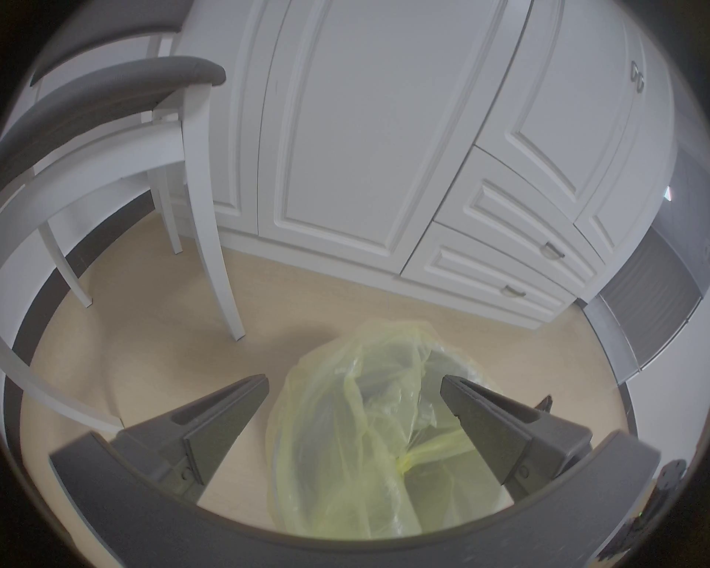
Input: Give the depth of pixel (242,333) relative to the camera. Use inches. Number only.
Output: 14.1
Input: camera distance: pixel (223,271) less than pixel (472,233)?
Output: yes
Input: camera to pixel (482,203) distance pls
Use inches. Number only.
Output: 13.8
